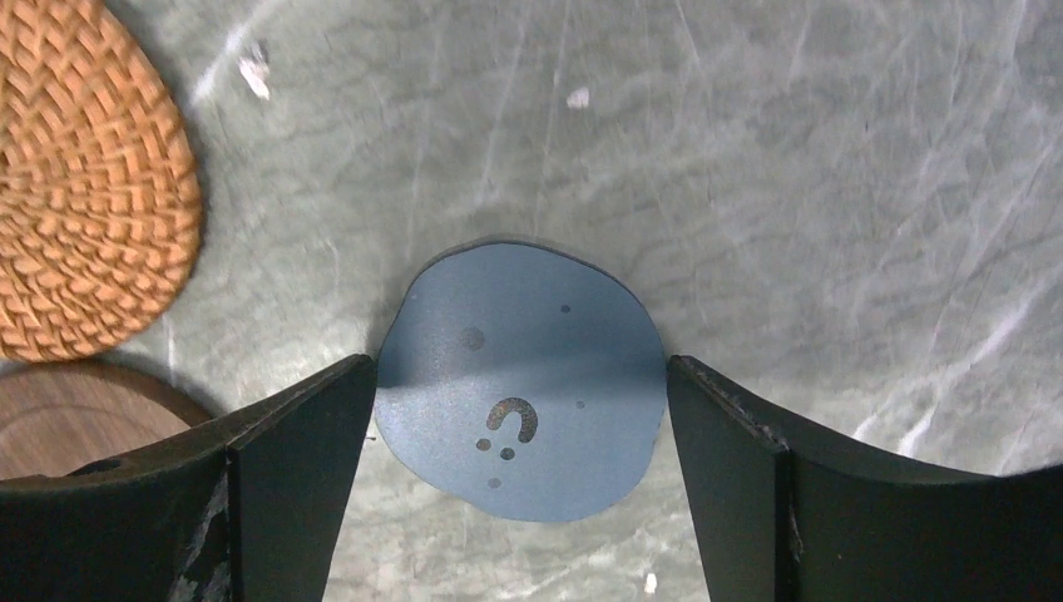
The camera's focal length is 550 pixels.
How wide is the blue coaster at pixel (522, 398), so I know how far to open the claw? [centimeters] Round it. 8
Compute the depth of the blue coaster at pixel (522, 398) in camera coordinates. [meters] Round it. 0.15
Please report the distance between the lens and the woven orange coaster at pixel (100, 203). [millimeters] 133
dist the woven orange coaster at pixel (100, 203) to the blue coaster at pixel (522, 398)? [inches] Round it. 5
